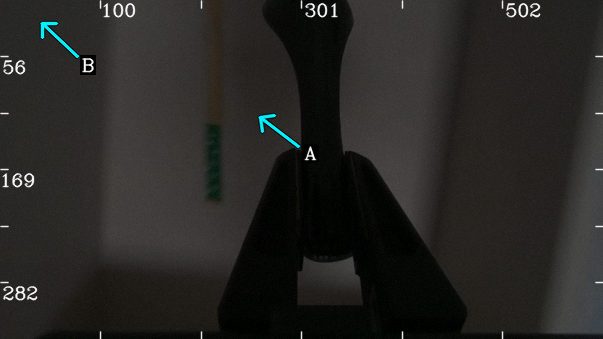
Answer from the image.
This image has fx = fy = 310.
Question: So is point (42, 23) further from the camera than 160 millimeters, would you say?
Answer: Yes.

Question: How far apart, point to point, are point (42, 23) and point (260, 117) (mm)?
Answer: Approximately 175 millimeters.

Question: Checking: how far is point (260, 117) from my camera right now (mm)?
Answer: Approximately 305 millimeters.

